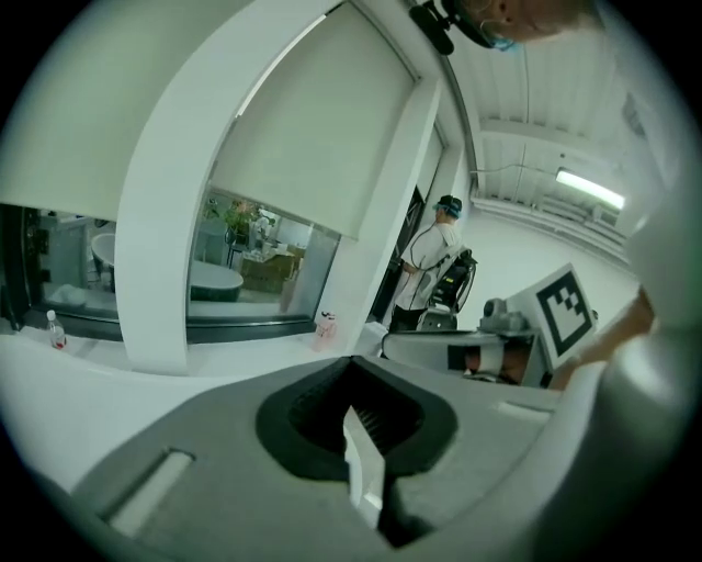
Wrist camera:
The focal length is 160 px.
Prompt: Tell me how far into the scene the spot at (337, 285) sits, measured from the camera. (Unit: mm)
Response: Somewhere near 1061 millimetres.

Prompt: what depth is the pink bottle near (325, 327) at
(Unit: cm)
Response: Roughly 90.2 centimetres.

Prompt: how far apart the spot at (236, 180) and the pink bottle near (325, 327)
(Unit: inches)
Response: About 31.5 inches.

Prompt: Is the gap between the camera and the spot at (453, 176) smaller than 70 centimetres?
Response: No.

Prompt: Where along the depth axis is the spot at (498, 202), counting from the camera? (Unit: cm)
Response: Depth: 188.6 centimetres.

